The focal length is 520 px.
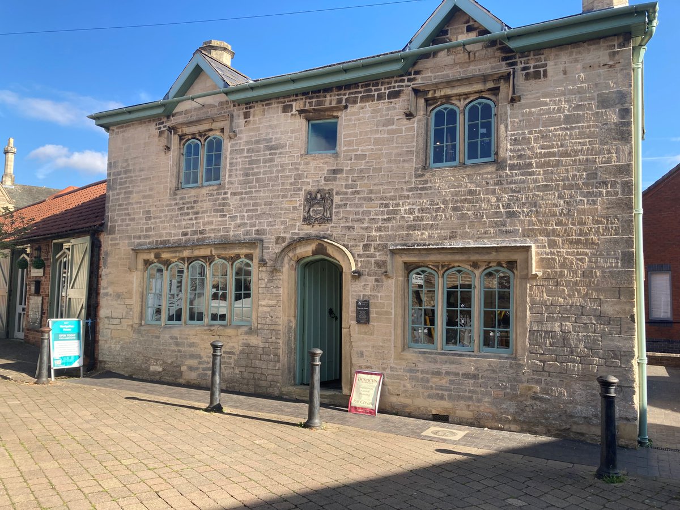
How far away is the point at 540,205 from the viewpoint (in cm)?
786

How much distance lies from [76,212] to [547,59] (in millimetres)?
12560

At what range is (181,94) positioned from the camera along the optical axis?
1159 centimetres

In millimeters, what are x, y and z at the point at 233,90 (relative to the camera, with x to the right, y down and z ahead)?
(-2159, -3334, 10539)

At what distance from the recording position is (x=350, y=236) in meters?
9.19

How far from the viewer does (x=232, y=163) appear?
34.8 ft

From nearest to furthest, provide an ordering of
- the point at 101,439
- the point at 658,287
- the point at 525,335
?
the point at 101,439
the point at 525,335
the point at 658,287

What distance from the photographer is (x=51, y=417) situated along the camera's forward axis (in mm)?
7609

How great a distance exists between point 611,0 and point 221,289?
334 inches

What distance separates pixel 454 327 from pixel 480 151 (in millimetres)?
2913

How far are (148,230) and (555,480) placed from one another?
9421 mm

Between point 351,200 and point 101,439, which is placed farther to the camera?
point 351,200

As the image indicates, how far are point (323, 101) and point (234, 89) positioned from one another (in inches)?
78.1

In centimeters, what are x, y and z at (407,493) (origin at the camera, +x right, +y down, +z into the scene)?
(66, 233, 507)

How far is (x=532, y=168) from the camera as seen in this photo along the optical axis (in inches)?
313

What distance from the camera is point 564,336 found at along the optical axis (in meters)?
7.52

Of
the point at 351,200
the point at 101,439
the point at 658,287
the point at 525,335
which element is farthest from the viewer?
the point at 658,287

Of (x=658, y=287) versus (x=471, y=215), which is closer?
(x=471, y=215)

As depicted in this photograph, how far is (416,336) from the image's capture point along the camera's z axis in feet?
28.7

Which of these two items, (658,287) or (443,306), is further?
(658,287)

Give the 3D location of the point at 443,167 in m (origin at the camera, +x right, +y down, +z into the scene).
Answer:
(1.74, -1.47, 8.68)

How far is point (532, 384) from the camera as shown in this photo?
7.64 metres

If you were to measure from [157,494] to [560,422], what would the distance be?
217 inches
